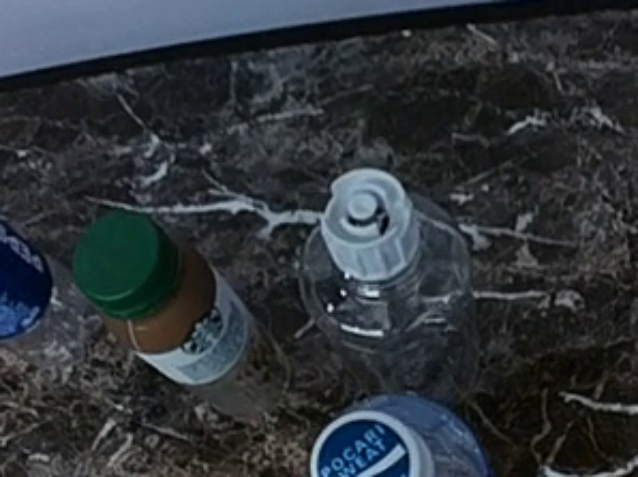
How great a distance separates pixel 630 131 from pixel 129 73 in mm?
375

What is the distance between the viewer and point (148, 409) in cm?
42.9

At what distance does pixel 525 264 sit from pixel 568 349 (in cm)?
5.8

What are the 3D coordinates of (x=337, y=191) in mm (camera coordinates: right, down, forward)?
(6, -16, 256)

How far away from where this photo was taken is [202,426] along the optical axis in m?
0.417

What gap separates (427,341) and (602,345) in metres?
0.153

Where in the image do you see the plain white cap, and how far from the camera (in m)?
(367, 227), 0.243 m

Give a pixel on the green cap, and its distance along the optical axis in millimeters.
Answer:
[127, 264], 274 millimeters

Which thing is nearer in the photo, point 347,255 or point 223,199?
point 347,255

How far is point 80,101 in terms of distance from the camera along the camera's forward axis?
1.820 feet

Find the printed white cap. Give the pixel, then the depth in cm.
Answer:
(367, 469), 18.5 cm

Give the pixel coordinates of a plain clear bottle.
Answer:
[392,304]

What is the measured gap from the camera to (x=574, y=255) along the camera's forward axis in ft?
1.352

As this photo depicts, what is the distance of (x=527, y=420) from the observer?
1.239ft

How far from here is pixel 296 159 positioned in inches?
19.08

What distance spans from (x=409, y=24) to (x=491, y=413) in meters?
0.288

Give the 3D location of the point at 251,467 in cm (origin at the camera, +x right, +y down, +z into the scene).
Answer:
(-3.9, 12.9, 40.1)

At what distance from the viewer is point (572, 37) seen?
0.480 m

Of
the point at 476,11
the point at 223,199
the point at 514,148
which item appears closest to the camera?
the point at 514,148

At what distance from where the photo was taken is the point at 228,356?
33.5 cm

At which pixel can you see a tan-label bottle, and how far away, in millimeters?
(204, 343), 313 millimeters
